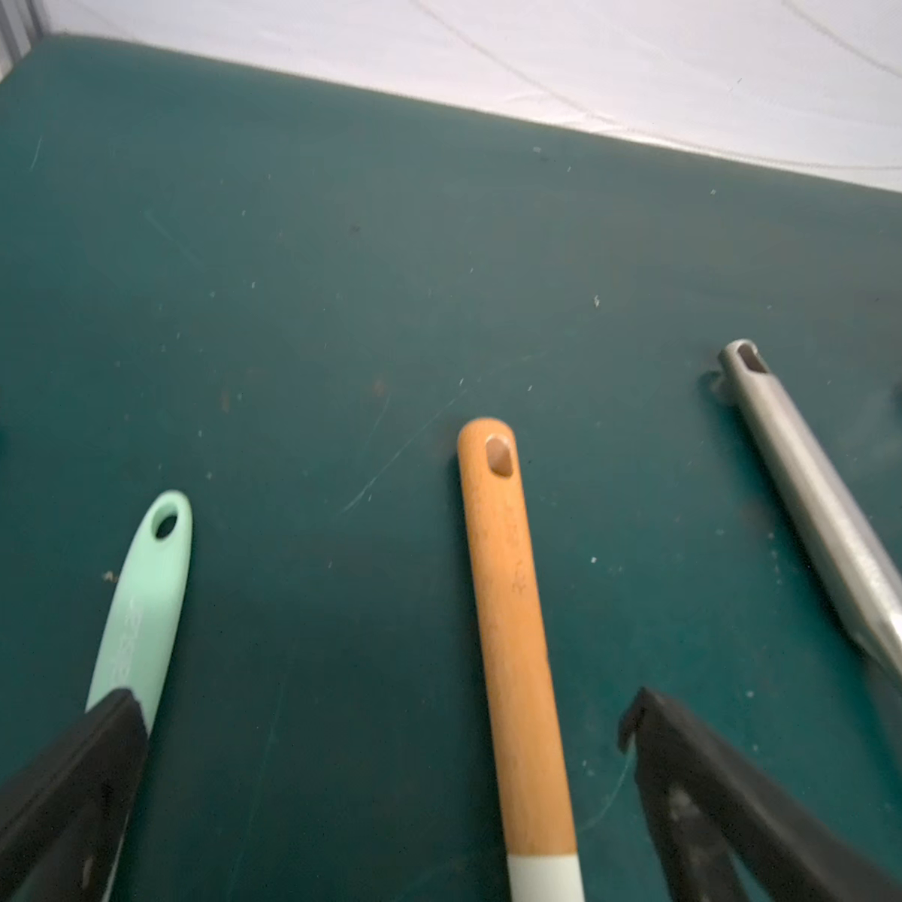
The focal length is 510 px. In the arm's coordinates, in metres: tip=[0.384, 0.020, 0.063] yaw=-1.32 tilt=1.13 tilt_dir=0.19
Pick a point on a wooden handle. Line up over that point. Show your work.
Wooden handle: pixel (539, 828)
Where the gripper would land: (364, 760)
Offset right in the picture ≈ 0.042 m
Offset up in the picture ≈ -0.015 m
Picture right, in the arm's axes = (cos(yaw), sin(yaw)) = (cos(-1.32), sin(-1.32)) = (0.248, -0.969)
Picture up, in the arm's axes = (-sin(yaw), cos(yaw)) = (0.969, 0.248)
Move = offset right · picture right + offset up · picture up = 0.042 · (0.248, -0.969) + (-0.015) · (0.969, 0.248) = (-0.004, -0.044) m
Goal = tip + move = (0.384, 0.020) + (-0.004, -0.044) = (0.380, -0.024) m
Length of the move = √((-0.004)² + (-0.044)²) = 0.044 m
Lined up to begin with (within 0.02 m)? 0.044 ≥ 0.02, so no
